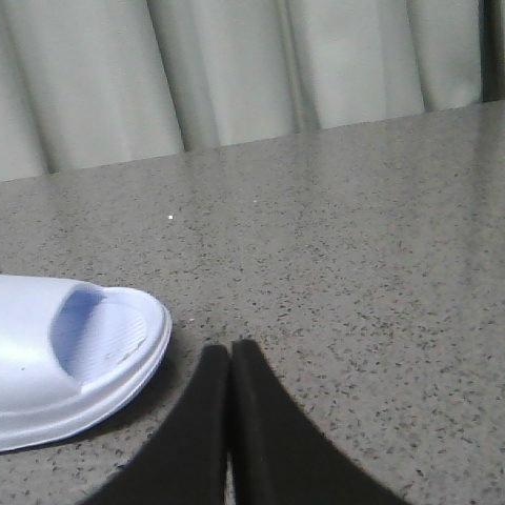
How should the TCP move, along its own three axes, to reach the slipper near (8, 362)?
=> left: 9.2 centimeters, down: 5.2 centimeters and forward: 8.7 centimeters
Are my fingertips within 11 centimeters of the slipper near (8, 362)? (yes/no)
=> no
